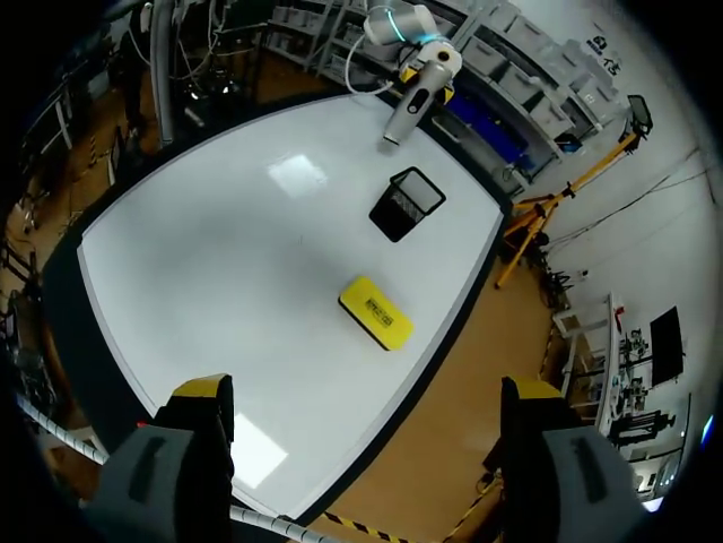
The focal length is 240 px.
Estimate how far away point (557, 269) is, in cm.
210.8
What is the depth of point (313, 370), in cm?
29.0
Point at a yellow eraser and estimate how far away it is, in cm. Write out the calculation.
Position in the image: (365, 302)
Opposite edges: (349, 286), (404, 342)
Apparent size = √((404 − 349)² + (342 − 286)²) = 78 px
Actual size ≈ 11.1 cm
Distance from the camera = focal length × actual size / apparent size = 240 × 11.1 / 78 = 34.2 cm
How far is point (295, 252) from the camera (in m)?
0.34
